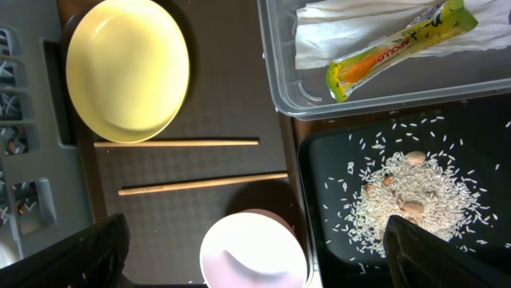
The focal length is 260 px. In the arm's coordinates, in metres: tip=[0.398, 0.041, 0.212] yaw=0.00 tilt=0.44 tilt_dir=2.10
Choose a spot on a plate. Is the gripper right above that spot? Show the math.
Plate: at (126, 62)
Spot straight below the gripper: (296, 163)
Error right in the image ≈ -0.226 m
Error up in the image ≈ 0.128 m
Image right, in the arm's axes = (cos(yaw), sin(yaw)) = (cos(0.00), sin(0.00)) = (1.000, 0.000)
Image up, in the arm's axes = (-sin(yaw), cos(yaw)) = (0.000, 1.000)
Move = error right × image right + error up × image up = -0.226 × (1.000, 0.000) + 0.128 × (0.000, 1.000) = (-0.226, 0.128) m
New position = tip + move = (0.398, 0.041) + (-0.226, 0.128) = (0.172, 0.169) m
Length of the move = √((-0.226)² + 0.128²) = 0.260 m
Lined up (within 0.02 m)? 0.260 ≥ 0.02, so no
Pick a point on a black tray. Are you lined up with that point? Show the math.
Black tray: at (477, 117)
Spot straight below the gripper: (296, 163)
Error right in the image ≈ 0.182 m
Error up in the image ≈ 0.053 m
Image right, in the arm's axes = (cos(yaw), sin(yaw)) = (cos(0.00), sin(0.00)) = (1.000, 0.000)
Image up, in the arm's axes = (-sin(yaw), cos(yaw)) = (0.000, 1.000)
Move = error right × image right + error up × image up = 0.182 × (1.000, 0.000) + 0.053 × (0.000, 1.000) = (0.182, 0.053) m
New position = tip + move = (0.398, 0.041) + (0.182, 0.053) = (0.580, 0.094) m
Length of the move = √(0.182² + 0.053²) = 0.190 m
Lined up (within 0.02 m)? 0.190 ≥ 0.02, so no
